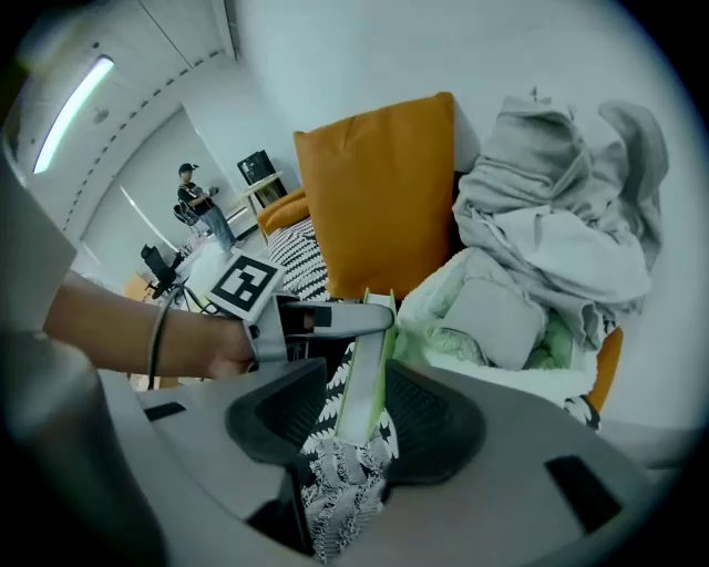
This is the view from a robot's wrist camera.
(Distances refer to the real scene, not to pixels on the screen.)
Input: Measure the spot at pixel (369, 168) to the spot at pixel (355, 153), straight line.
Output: 0.045 m
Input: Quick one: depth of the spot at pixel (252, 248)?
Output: 2.010 m
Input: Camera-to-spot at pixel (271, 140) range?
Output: 1.923 m
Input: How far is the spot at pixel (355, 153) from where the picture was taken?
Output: 0.279 m
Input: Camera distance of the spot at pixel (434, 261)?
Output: 0.319 m
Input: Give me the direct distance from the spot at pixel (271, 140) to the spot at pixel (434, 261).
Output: 2.956 m
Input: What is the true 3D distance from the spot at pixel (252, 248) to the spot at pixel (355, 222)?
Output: 2.202 m
